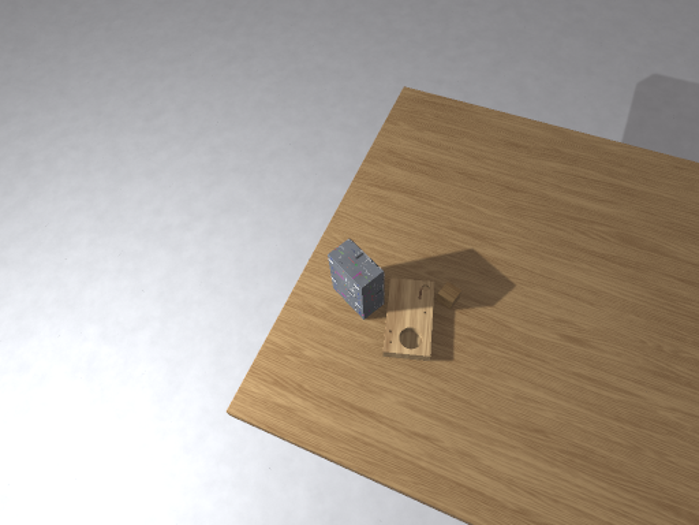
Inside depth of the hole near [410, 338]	0.021 m
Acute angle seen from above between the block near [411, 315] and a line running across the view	83°
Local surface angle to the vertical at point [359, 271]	90°
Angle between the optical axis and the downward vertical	31°
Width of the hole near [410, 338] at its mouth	0.045 m
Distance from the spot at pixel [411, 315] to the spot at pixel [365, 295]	0.115 m
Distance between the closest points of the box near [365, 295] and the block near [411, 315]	0.008 m
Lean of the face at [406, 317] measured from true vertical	90°
